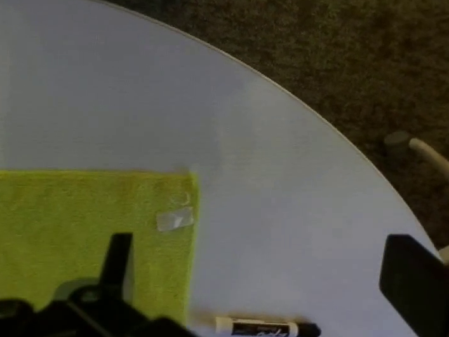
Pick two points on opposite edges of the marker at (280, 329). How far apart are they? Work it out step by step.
True span: about 11.9 cm
Edge pixels: (215, 325), (320, 332)
Span in the image = sqrt((320 - 215)^2 + (332 - 325)^2) = 105 px
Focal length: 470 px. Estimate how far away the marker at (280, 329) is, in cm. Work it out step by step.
Depth = focal length * true span / span in the image = 470 * 11.9 / 105 = 53.3 cm
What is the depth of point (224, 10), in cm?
115.4
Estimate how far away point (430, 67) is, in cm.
124.7
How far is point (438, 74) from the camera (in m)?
1.254
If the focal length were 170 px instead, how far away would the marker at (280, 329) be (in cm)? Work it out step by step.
Depth = focal length * true span / span in the image = 170 * 11.9 / 105 = 19.3 cm
